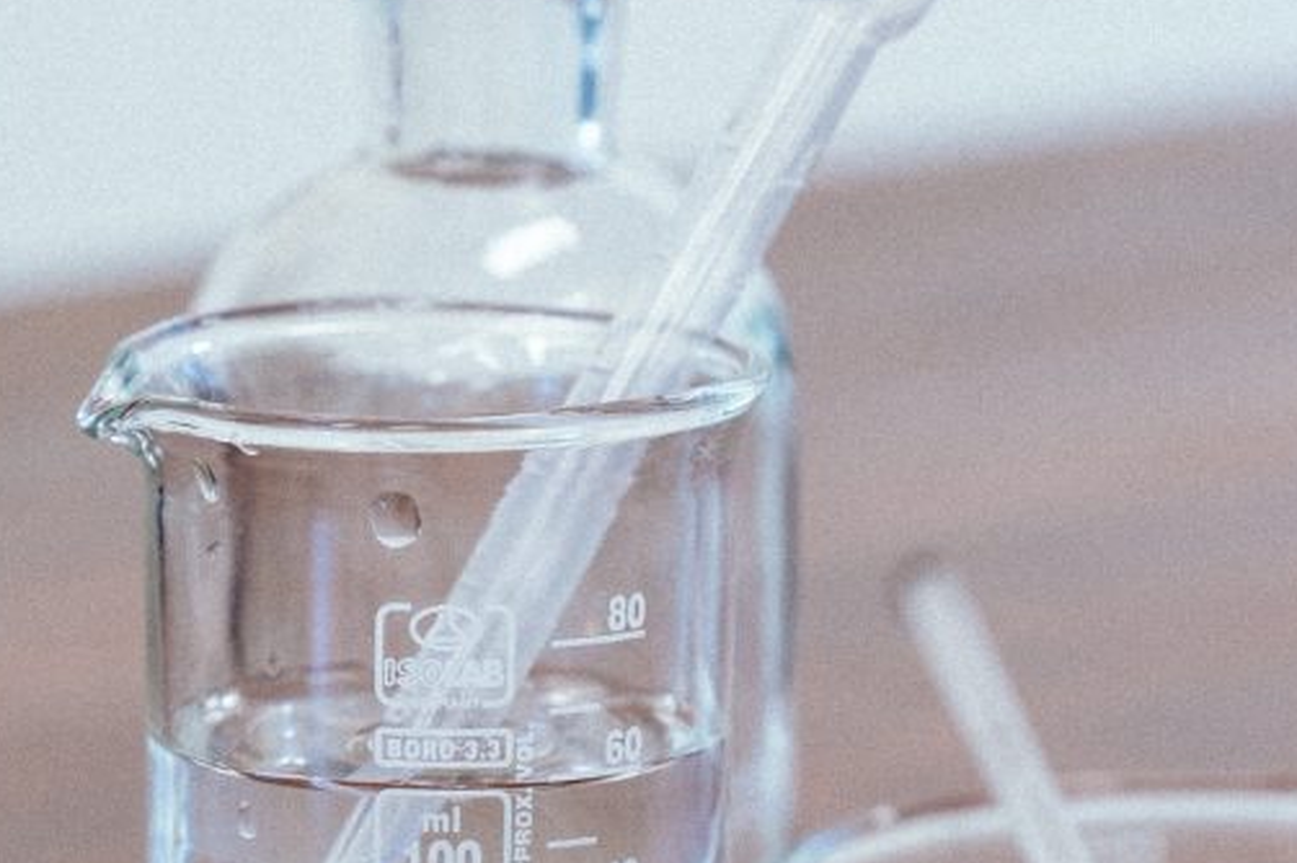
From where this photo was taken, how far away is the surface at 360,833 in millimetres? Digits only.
504
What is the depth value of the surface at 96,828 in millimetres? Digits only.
618
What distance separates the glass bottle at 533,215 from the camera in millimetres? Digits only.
549
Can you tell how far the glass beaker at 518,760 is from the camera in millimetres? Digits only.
507
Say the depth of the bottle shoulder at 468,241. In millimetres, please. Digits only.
545
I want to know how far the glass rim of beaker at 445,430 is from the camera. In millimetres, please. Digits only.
495
